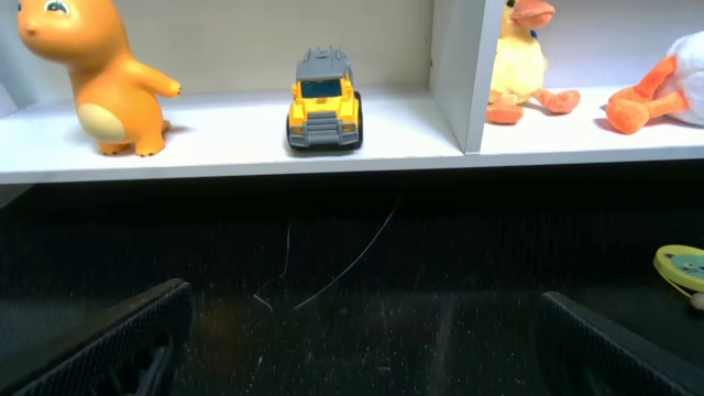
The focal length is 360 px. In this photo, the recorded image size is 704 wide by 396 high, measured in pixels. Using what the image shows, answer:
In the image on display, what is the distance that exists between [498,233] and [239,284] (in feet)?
0.82

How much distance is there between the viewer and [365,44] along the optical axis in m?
0.42

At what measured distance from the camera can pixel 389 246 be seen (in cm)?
34.1

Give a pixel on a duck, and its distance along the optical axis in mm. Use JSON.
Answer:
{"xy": [523, 55], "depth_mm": 326}

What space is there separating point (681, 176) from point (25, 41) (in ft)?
2.10

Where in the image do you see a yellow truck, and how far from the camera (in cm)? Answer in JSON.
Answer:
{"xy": [325, 99], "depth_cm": 28.2}

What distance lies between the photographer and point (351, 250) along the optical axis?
34.1 cm

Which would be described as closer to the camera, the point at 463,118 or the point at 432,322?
the point at 432,322

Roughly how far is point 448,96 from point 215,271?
0.897ft

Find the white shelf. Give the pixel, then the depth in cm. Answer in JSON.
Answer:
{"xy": [220, 154], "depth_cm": 31.2}

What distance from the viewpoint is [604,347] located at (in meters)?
0.07

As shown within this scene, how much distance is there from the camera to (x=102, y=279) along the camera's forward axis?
0.33m

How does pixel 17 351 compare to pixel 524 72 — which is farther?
pixel 524 72

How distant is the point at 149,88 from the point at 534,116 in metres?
0.35

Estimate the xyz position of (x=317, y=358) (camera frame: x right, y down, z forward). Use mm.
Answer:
(-19, 111, 249)

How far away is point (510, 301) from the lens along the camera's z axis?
0.28 m

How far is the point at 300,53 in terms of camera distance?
1.406ft

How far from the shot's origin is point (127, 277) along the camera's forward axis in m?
0.33

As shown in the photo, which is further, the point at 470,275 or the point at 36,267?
the point at 36,267

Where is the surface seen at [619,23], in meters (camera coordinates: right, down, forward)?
(0.287, -0.183, 0.368)
